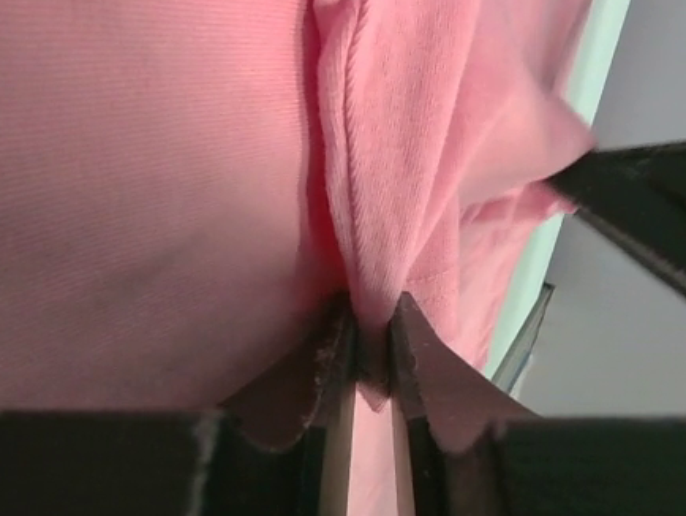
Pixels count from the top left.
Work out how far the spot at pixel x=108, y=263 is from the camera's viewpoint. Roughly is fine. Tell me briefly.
8 cm.

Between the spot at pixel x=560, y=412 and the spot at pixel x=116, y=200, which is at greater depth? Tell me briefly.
I'd go with the spot at pixel x=560, y=412.

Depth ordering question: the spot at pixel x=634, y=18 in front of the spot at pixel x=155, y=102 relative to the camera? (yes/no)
No.

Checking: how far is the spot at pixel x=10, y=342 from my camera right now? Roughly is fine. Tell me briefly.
Around 7 cm.

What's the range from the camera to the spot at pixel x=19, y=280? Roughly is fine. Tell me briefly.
It's 7 cm away.

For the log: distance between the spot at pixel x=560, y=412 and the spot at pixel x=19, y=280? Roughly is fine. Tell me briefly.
I'd say 70 cm.

